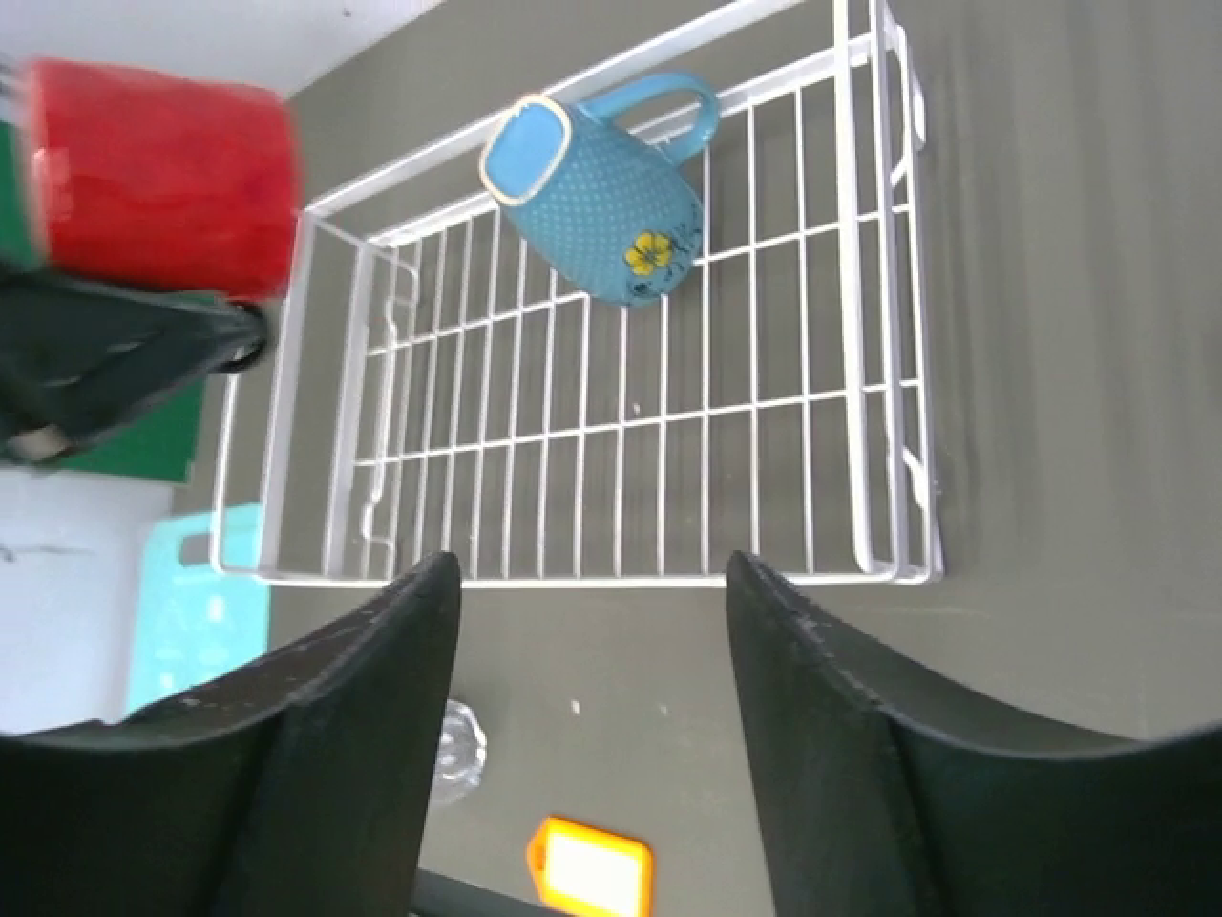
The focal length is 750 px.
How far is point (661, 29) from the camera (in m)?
0.506
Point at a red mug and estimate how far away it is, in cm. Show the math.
Position in the image: (163, 176)
Edge pixels: (143, 287), (169, 75)
Apparent size = sqrt((169 - 143)^2 + (287 - 75)^2) = 214 px
Real size: about 7.7 cm
Distance = focal length * real size / apparent size = 750 * 7.7 / 214 = 27.0 cm
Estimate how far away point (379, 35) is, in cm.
70.5
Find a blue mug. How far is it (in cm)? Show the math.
Position in the image: (604, 205)
Edge pixels: (479, 165), (695, 194)
Apparent size = sqrt((695 - 479)^2 + (194 - 165)^2) = 218 px
Real size: about 11.3 cm
Distance = focal length * real size / apparent size = 750 * 11.3 / 218 = 38.9 cm
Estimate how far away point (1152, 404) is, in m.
0.314
